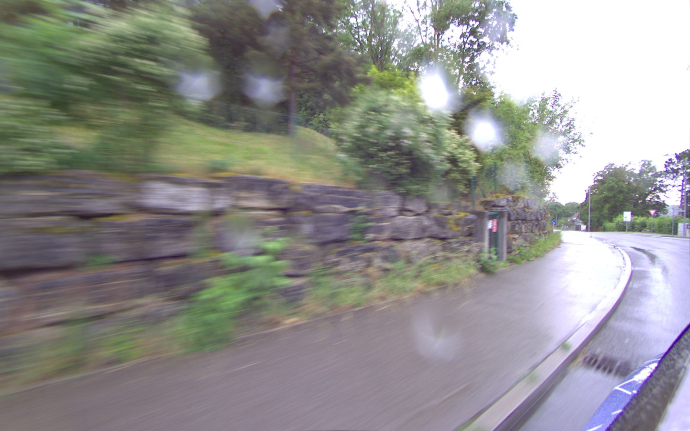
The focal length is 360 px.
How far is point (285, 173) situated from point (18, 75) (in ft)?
9.63

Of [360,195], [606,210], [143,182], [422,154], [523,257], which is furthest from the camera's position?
[606,210]

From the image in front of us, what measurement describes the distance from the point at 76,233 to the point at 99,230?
216 millimetres

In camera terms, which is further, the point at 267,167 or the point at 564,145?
the point at 564,145

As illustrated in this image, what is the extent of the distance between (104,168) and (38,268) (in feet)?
3.65

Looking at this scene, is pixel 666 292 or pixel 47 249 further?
pixel 666 292

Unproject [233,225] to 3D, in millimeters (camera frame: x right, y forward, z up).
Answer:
(-1264, 4206, -155)

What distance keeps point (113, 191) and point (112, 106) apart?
85 centimetres

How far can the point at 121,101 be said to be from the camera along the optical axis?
4.21 m

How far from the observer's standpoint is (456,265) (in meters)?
6.71

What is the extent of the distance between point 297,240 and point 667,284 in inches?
328

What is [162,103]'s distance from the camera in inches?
154

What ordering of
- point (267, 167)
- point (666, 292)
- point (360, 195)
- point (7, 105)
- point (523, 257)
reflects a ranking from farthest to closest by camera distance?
1. point (523, 257)
2. point (666, 292)
3. point (360, 195)
4. point (267, 167)
5. point (7, 105)

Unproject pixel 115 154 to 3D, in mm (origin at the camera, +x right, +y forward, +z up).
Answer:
(-2375, 3767, 580)

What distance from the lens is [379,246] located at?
5.47 meters

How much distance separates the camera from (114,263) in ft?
11.3

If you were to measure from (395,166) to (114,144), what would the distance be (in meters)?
4.21

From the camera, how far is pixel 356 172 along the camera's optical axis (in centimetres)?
630

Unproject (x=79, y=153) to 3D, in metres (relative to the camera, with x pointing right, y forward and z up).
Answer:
(-2.54, 3.48, 0.54)

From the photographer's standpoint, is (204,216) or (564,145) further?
(564,145)

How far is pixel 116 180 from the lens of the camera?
357 centimetres

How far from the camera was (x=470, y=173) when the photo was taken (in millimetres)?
8296

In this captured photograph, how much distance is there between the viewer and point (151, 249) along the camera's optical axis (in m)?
3.58
